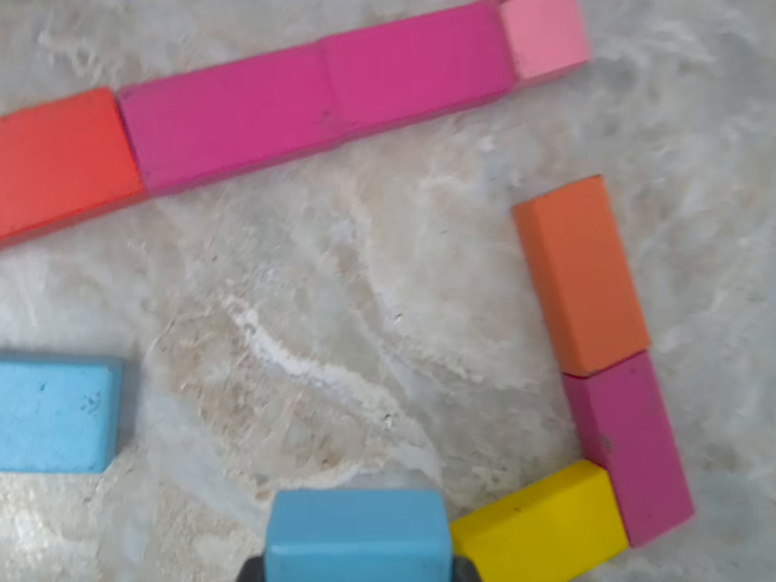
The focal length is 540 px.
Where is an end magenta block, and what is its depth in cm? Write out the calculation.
Position in the image: (616, 399)
Edges: (606, 368), (657, 536)
Size in the image = √((657 - 606)² + (536 - 368)²) = 176 px
Physical size ≈ 6.1 cm
Depth = focal length × physical size / size in the image = 540 × 6.1 / 176 = 18.7 cm
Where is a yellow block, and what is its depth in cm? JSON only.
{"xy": [551, 530], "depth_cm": 18.3}
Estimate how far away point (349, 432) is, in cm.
18.2
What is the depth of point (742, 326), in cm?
21.8
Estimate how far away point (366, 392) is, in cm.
18.3
